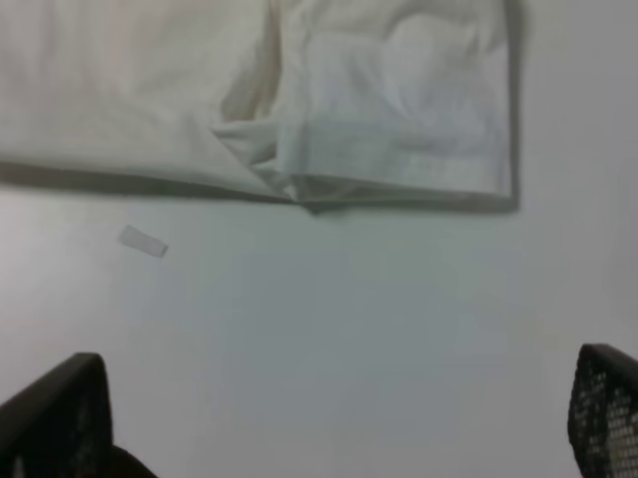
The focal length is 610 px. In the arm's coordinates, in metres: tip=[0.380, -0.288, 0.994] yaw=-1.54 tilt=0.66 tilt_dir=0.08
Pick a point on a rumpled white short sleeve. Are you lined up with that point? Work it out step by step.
Rumpled white short sleeve: at (298, 90)
Where the gripper would land if lowered straight down: (328, 398)
Gap right in the picture ≈ -0.017 m
Gap up in the picture ≈ 0.177 m
Picture right, in the arm's axes = (cos(yaw), sin(yaw)) = (cos(-1.54), sin(-1.54)) = (0.031, -1.000)
Picture up, in the arm's axes = (-sin(yaw), cos(yaw)) = (1.000, 0.031)
Move = gap right × picture right + gap up × picture up = -0.017 × (0.031, -1.000) + 0.177 × (1.000, 0.031) = (0.176, 0.022) m
New position = tip + move = (0.380, -0.288) + (0.176, 0.022) = (0.556, -0.266) m
Distance to move = √(0.176² + 0.022²) = 0.177 m
Lined up (within 0.02 m)? 0.177 ≥ 0.02, so no
